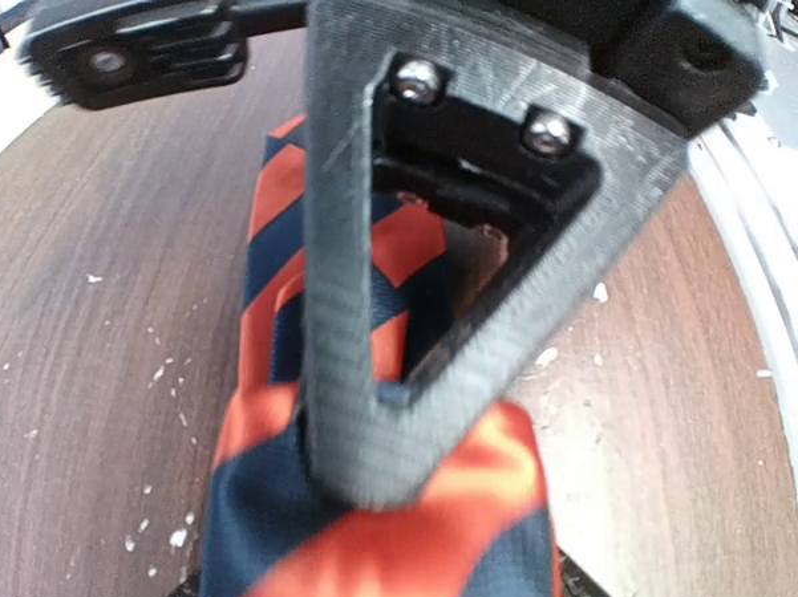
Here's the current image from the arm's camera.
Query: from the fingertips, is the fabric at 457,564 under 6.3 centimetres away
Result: yes
